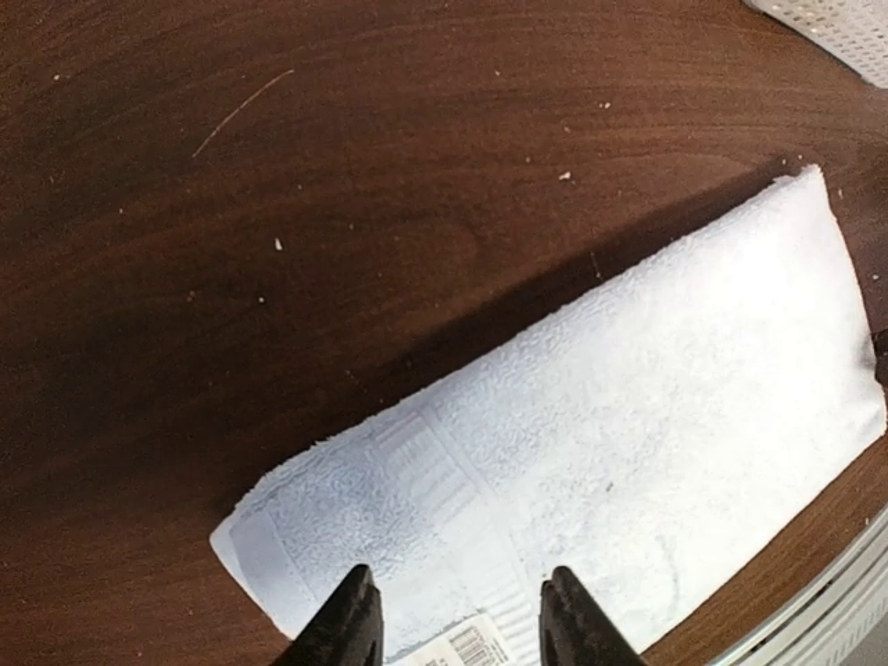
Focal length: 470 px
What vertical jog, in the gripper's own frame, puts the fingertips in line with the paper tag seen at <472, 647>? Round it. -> 4 inches down
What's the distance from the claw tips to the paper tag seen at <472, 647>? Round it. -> 4 inches
